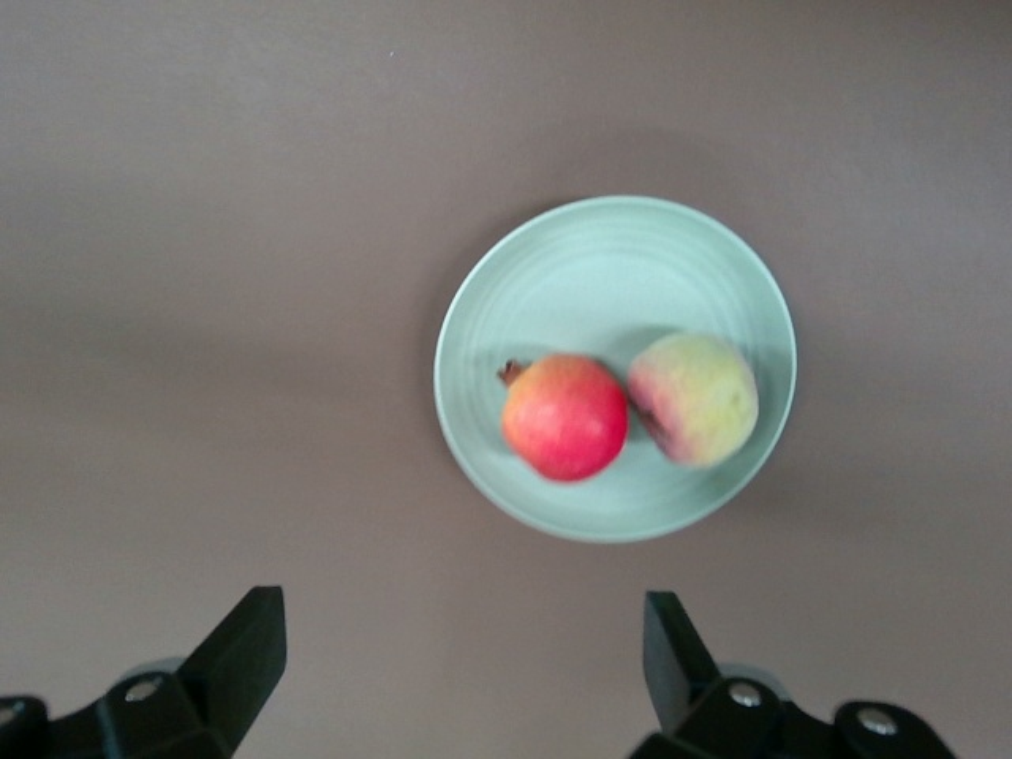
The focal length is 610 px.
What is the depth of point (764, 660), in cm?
46.8
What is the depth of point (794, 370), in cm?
37.4
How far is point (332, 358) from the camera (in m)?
0.415
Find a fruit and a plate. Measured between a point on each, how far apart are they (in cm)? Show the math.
Fruit: pixel (563, 419), depth ~ 35.4 cm
Plate: pixel (603, 275), depth ~ 38.8 cm
Offset in the image plane ~ 9.3 cm
Depth offset = 38.8 - 35.4 = 3.4 cm
Straight-line distance = sqrt(offset in the image plane**2 + depth offset**2) = sqrt(9.3**2 + 3.4**2) = 9.9 cm
